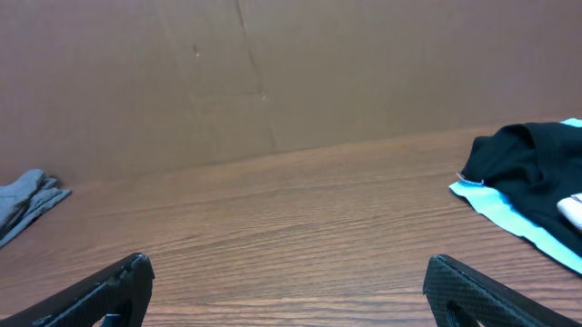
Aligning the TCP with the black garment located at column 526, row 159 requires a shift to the right.
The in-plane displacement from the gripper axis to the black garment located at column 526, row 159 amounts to 286 millimetres to the right and 73 millimetres down.
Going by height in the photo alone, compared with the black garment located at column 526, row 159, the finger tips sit lower.
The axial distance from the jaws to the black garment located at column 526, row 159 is 254 millimetres.
